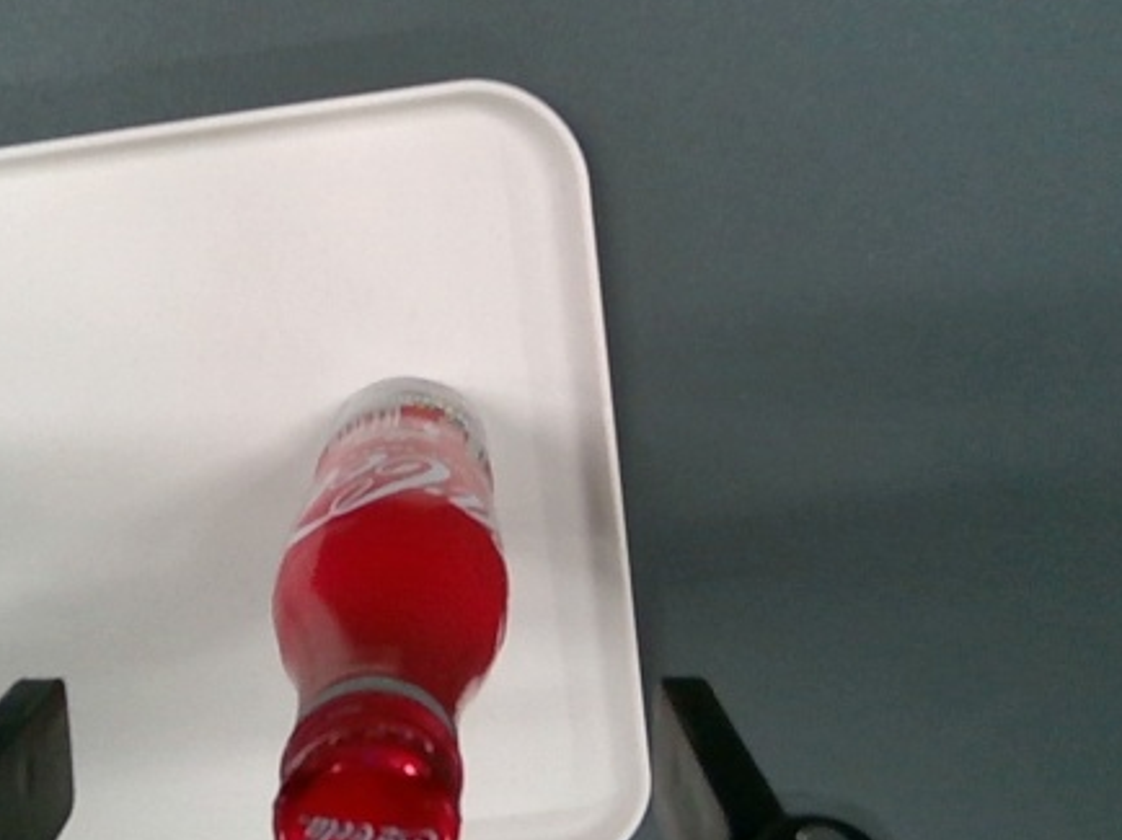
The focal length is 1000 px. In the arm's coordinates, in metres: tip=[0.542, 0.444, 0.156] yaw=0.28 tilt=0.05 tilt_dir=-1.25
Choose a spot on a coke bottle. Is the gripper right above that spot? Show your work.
Coke bottle: pixel (389, 606)
Where the gripper would land: (363, 611)
Gap right in the image ≈ 0.005 m
Gap up in the image ≈ -0.002 m
Image right, in the arm's axes = (cos(yaw), sin(yaw)) = (cos(0.28), sin(0.28)) = (0.961, 0.276)
Image up, in the arm's axes = (-sin(yaw), cos(yaw)) = (-0.276, 0.961)
Move = gap right * image right + gap up * image up = 0.005 * (0.961, 0.276) + (-0.002) * (-0.276, 0.961) = (0.005, -0.001) m
New position = tip + move = (0.542, 0.444) + (0.005, -0.001) = (0.547, 0.443) m
Length of the move = sqrt(0.005^2 + (-0.001)^2) = 0.005 m
Lined up (within 0.02 m)? 0.005 < 0.02, so yes
